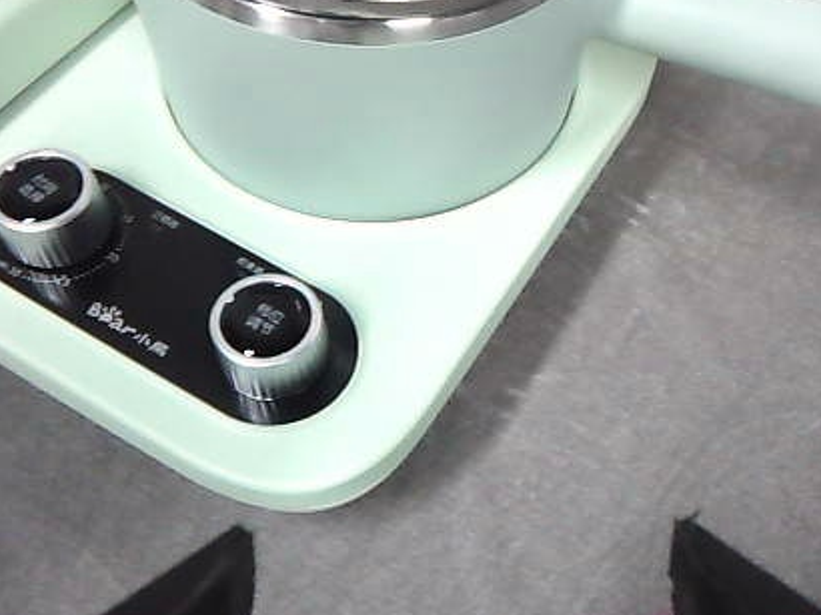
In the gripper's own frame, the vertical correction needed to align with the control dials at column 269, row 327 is 2.0 cm down.
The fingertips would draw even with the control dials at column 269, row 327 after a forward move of 14.3 cm.
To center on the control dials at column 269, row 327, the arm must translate left.
